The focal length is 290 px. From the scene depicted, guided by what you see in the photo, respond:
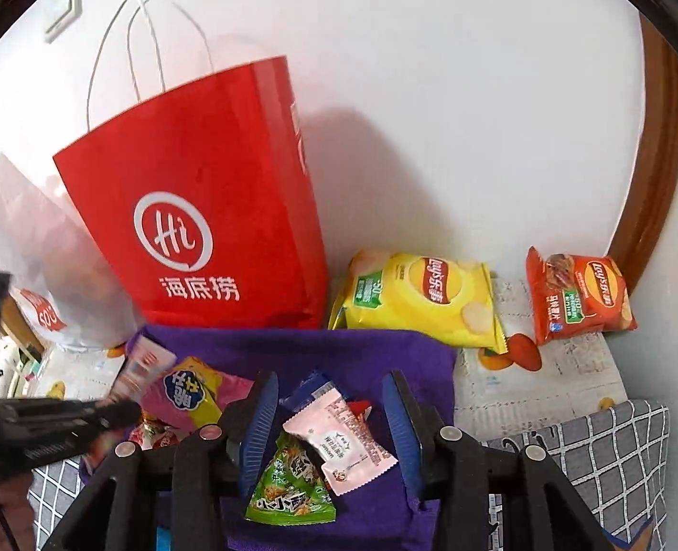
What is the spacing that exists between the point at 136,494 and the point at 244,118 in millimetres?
182

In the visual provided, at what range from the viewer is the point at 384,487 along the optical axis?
185 mm

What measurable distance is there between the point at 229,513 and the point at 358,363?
0.184 meters

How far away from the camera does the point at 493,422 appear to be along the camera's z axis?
0.220m

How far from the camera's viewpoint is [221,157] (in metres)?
0.172

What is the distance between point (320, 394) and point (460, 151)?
287 mm

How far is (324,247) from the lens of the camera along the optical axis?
363mm

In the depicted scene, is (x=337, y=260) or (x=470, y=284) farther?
(x=337, y=260)

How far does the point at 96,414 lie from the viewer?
4.97 inches

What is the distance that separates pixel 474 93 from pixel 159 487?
36.2 cm

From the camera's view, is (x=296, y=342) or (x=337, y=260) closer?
(x=296, y=342)

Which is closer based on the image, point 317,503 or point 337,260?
point 317,503

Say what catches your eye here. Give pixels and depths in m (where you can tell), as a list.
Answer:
- yellow chip bag (421, 296): 0.293 m
- green packet (294, 488): 0.167 m
- orange chip bag (578, 291): 0.276 m
- grey checked cloth (612, 455)
- white plastic bag (24, 243)
- pink packet (349, 445): 0.185 m

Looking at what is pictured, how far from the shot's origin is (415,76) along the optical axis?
0.237 metres

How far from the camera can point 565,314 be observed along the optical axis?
0.270 m

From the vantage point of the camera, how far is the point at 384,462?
0.182 m

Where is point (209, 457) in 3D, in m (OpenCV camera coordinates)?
(-0.034, 0.046, 0.060)

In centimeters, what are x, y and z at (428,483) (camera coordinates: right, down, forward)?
(2.4, 5.3, 6.0)
